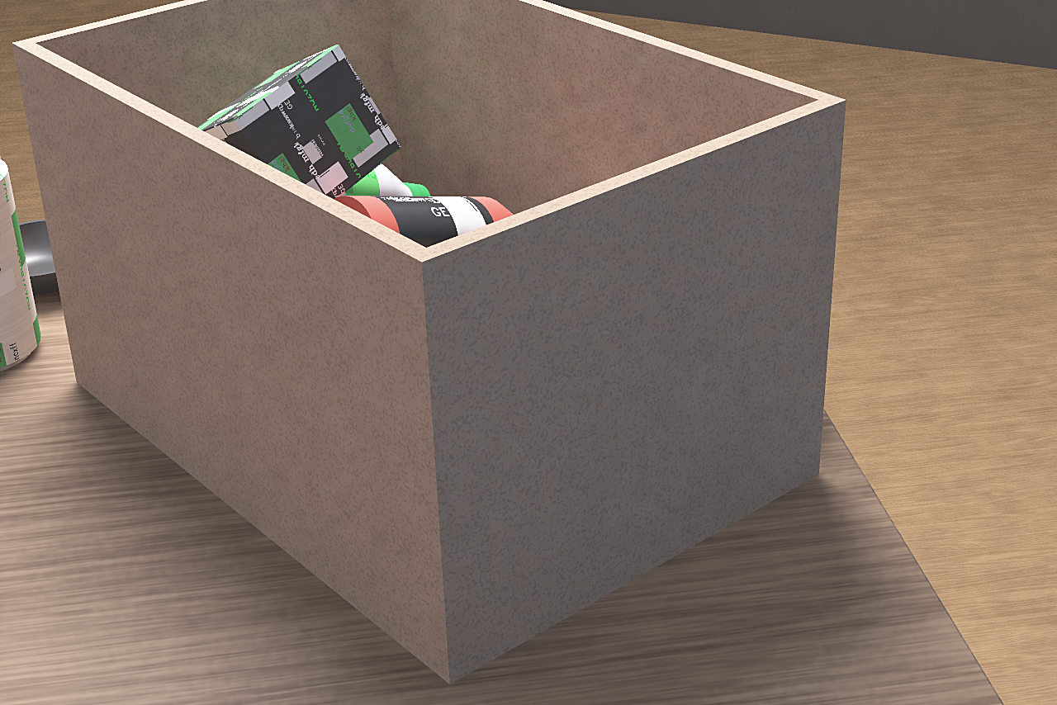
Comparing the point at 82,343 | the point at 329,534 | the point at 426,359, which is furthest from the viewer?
the point at 82,343

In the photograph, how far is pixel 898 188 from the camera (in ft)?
10.450

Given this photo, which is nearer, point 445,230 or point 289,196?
point 289,196

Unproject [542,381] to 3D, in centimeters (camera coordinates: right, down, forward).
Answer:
(0.6, 1.3, 72.5)

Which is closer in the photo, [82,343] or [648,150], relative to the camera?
[648,150]

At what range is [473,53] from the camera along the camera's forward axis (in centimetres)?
100.3

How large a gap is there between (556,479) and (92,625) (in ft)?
0.809

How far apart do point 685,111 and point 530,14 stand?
0.130 meters

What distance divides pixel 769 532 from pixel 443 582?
0.208 metres

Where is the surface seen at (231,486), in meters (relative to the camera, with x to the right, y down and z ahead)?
(-0.161, 0.073, 0.881)

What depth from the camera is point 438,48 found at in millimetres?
1029

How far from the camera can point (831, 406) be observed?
2.485 metres

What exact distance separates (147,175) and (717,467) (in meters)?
0.328

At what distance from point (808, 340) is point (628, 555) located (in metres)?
0.149

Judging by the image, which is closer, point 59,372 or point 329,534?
point 329,534

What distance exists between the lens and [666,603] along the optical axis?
808 millimetres

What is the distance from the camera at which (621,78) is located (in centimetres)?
90.4

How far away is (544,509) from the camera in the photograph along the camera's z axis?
75.9 cm

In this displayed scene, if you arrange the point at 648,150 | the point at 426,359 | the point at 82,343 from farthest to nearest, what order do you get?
the point at 82,343 → the point at 648,150 → the point at 426,359

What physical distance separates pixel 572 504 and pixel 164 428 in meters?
0.279

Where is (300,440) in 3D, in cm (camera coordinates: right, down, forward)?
(-11.1, 4.3, 79.4)

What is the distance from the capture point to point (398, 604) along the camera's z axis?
0.773 meters

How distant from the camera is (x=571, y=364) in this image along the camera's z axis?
734mm
